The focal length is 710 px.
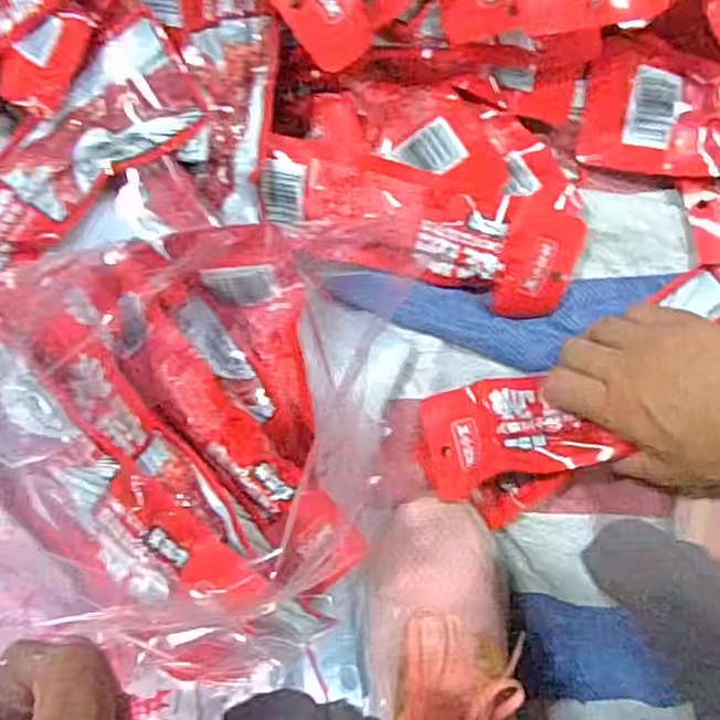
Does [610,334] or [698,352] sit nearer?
[698,352]

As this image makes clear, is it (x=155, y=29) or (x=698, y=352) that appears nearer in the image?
(x=698, y=352)

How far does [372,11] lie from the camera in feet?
1.32

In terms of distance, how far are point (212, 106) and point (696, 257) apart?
32.4cm

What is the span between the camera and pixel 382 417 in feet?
1.57

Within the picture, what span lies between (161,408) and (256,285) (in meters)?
0.10

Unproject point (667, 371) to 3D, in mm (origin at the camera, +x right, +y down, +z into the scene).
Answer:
(167, 7, 371)

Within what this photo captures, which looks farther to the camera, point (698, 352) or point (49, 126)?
point (49, 126)

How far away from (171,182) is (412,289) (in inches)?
6.66

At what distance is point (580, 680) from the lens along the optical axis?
0.47 metres

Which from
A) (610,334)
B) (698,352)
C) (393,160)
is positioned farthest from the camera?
(393,160)

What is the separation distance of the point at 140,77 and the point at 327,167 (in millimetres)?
127

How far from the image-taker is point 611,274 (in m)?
0.47

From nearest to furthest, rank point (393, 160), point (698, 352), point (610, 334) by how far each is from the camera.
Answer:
1. point (698, 352)
2. point (610, 334)
3. point (393, 160)

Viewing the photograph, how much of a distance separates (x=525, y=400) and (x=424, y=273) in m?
0.11

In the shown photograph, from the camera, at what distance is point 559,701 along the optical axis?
1.543 feet

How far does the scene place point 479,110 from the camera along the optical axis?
1.472 feet

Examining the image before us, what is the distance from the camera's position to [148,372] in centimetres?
43.0

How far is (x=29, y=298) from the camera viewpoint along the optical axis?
40.8cm

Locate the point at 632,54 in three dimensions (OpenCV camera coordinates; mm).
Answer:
(174, -194, 447)

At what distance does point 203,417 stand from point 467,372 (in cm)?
17.8

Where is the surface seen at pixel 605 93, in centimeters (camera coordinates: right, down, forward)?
(16.0, -17.3, 45.5)

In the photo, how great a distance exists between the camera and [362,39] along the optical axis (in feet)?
1.31
